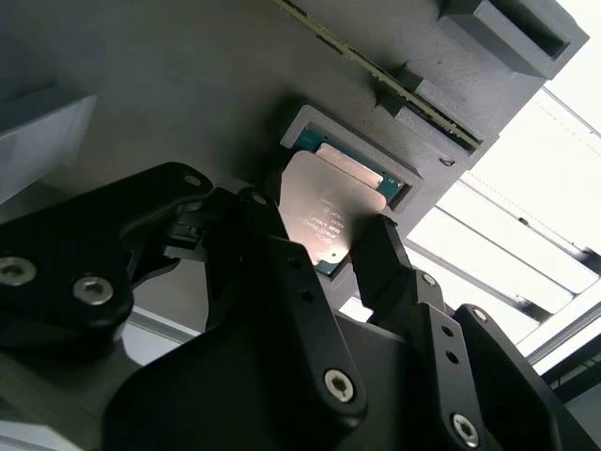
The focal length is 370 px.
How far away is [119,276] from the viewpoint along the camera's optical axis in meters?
0.068

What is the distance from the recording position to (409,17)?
12.8cm

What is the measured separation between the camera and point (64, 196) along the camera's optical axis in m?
0.159

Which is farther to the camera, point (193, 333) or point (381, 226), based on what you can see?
point (193, 333)

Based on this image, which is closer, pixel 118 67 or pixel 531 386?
pixel 531 386

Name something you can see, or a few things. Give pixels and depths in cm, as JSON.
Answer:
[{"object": "cpu", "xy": [329, 201], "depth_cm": 14.4}]

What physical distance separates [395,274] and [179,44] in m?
0.111

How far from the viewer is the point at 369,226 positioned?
151mm

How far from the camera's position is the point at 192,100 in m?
0.141

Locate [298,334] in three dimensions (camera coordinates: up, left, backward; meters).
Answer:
(-0.020, 0.000, -0.067)

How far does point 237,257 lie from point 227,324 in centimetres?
2.7

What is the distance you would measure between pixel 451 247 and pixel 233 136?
11.8 cm

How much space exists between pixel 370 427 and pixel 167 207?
0.066 metres

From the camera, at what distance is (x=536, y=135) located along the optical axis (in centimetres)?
15.8

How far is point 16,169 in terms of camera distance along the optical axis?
11.5 cm

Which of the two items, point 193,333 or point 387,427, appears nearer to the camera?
point 387,427

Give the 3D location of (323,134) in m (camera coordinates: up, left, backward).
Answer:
(0.033, -0.009, -0.137)

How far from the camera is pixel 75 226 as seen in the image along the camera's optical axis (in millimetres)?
73
